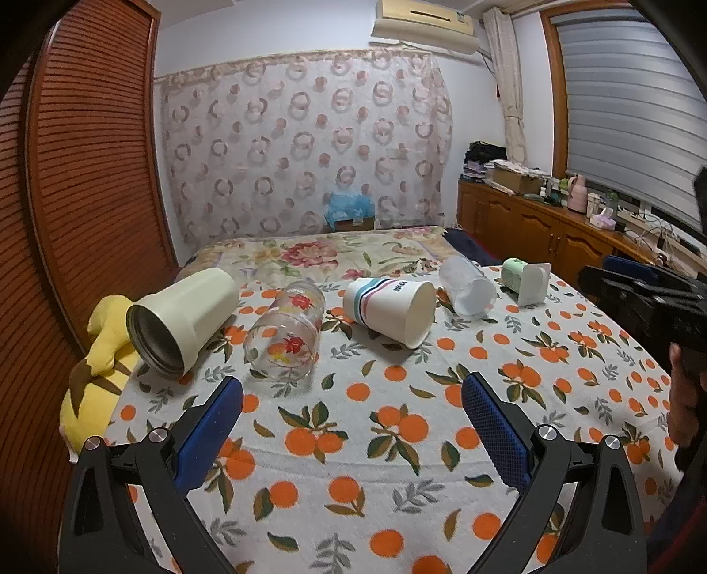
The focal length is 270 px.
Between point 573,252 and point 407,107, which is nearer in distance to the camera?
point 573,252

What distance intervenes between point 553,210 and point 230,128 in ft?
7.459

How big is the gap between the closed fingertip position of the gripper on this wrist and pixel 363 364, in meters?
0.139

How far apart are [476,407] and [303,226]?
2183 mm

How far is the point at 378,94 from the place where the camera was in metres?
1.657

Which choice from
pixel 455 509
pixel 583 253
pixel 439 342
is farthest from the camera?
pixel 583 253

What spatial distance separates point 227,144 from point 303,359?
2102 millimetres

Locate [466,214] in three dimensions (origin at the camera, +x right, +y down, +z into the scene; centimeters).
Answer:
(99.4, -74.9, 214.4)

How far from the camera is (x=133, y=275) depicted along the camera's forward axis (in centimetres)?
78.7

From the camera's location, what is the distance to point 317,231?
217.2cm

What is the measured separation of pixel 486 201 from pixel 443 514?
215.5cm

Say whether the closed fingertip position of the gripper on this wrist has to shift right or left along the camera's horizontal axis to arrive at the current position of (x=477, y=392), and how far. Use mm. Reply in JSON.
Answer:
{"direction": "right", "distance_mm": 50}

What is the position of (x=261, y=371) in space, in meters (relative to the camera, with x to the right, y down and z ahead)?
(-0.088, 0.069, 0.247)

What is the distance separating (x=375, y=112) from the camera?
1742 millimetres

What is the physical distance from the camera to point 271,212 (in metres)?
2.023

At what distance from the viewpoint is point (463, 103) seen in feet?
5.716

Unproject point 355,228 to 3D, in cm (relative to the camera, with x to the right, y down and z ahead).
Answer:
(2.2, -52.7, 193.9)

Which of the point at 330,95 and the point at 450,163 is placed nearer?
the point at 330,95

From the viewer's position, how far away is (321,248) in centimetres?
129.9

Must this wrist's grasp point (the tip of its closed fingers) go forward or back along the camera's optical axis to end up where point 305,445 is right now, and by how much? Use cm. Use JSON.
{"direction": "forward", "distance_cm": 5.7}

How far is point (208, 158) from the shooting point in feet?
5.515

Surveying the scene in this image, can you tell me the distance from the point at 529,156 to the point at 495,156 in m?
0.312

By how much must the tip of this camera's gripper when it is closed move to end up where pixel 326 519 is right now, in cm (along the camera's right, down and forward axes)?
(-1.7, 10.9, 0.5)

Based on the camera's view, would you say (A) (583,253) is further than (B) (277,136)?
No

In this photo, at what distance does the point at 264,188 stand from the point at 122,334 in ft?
5.928

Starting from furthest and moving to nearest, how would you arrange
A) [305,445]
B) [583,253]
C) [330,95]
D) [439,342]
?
[330,95], [583,253], [439,342], [305,445]

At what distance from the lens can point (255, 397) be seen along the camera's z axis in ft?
0.750
